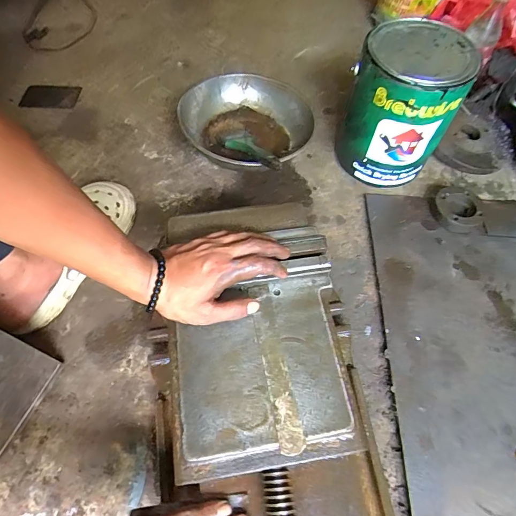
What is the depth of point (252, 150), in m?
0.590
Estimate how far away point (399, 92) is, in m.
0.516
